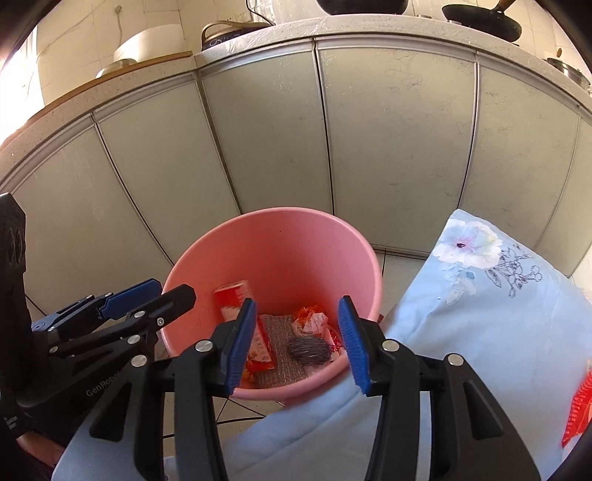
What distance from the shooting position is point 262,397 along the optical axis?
0.131 meters

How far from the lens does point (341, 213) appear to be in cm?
73.8

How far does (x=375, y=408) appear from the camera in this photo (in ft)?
0.399

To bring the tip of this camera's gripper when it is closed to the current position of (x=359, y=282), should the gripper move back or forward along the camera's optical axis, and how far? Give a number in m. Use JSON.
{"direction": "forward", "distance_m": 0.104}

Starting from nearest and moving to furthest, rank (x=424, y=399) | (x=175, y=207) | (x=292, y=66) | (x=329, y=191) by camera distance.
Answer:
1. (x=424, y=399)
2. (x=292, y=66)
3. (x=175, y=207)
4. (x=329, y=191)

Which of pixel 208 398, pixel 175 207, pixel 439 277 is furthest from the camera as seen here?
pixel 175 207

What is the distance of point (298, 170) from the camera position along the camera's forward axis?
26.69 inches

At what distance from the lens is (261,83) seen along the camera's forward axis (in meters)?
0.506

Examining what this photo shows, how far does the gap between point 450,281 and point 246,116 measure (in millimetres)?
663

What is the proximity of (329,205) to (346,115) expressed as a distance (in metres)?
0.307

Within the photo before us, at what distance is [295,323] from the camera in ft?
1.158

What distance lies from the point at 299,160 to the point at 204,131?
0.327m

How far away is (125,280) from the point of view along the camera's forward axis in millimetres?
458

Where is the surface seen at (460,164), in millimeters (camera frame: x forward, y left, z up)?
(461, -435, 213)

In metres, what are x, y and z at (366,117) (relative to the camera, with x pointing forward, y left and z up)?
(0.490, -0.177, 0.319)

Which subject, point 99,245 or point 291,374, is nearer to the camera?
point 291,374

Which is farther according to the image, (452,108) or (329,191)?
(329,191)

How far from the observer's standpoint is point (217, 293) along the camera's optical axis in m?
0.287

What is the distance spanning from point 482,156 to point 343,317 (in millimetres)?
614

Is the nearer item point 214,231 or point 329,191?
point 214,231

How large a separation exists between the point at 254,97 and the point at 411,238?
663mm

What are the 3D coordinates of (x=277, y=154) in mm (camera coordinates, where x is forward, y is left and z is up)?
(664, 59, 276)

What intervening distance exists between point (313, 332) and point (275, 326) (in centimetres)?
7.1

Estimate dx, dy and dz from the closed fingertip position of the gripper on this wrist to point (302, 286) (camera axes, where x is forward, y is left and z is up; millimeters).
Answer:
(222, -8, -29)

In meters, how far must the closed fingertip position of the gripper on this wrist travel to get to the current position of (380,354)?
0.063

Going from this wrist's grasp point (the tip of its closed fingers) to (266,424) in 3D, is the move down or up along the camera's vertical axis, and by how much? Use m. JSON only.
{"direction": "down", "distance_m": 0.093}

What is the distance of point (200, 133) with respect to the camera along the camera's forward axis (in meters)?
0.618
